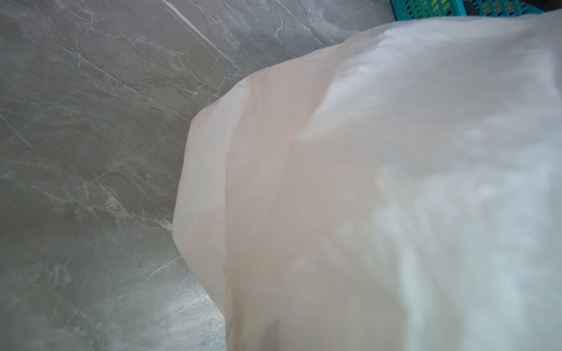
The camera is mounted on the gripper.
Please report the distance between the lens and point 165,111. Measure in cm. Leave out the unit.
23.7
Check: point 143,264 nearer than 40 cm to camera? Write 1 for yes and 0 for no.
1
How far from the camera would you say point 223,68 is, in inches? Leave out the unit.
10.6
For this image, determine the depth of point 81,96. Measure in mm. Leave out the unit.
210
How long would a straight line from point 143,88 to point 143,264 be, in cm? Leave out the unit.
18.7
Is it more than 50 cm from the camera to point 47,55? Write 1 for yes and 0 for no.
0
